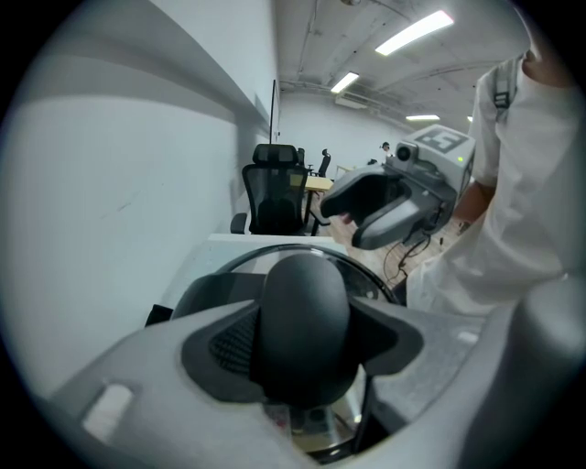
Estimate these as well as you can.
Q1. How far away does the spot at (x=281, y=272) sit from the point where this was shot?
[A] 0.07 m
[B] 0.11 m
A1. B

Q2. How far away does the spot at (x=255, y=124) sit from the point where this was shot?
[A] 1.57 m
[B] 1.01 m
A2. A

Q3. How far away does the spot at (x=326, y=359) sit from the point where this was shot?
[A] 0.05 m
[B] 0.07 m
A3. B

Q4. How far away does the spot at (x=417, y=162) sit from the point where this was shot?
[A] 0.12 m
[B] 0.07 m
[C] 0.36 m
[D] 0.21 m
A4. A

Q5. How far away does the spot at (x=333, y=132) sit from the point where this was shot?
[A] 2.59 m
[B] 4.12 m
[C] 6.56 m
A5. B

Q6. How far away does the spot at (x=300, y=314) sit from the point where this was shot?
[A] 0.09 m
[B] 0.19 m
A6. A

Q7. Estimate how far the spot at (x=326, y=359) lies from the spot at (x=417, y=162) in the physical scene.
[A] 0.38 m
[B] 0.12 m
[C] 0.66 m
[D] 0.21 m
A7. D

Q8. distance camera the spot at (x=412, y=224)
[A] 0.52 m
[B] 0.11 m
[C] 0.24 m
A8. B

